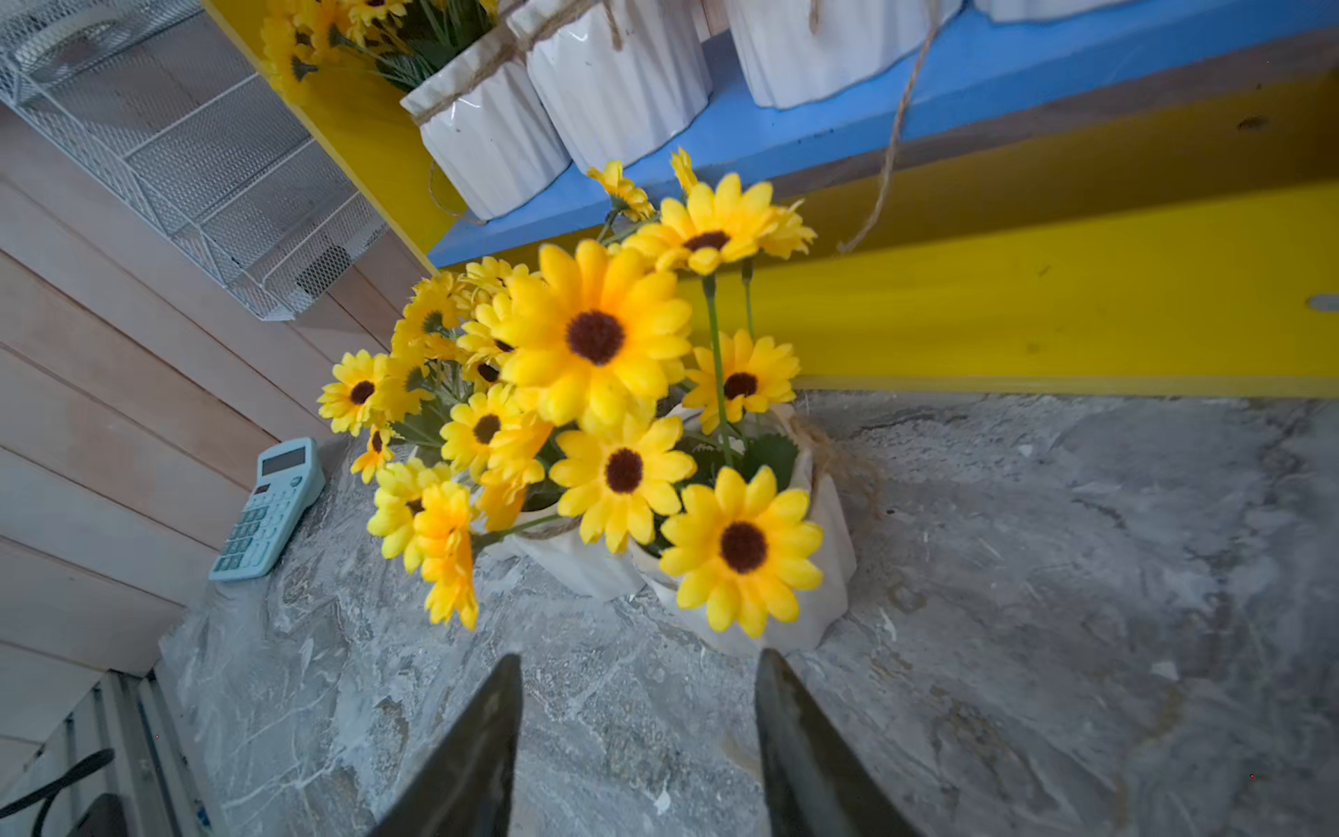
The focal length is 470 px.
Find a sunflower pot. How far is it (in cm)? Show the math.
Position in the image: (616, 65)
Opposite edges: (540, 98), (695, 33)
Apparent size = √((695 − 540)² + (98 − 33)²) = 168 px
Physical size ≈ 8.7 cm
Depth = focal length × physical size / apparent size = 470 × 8.7 / 168 = 24.3 cm
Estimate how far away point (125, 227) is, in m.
0.509
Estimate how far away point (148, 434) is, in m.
0.539
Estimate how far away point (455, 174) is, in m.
0.315
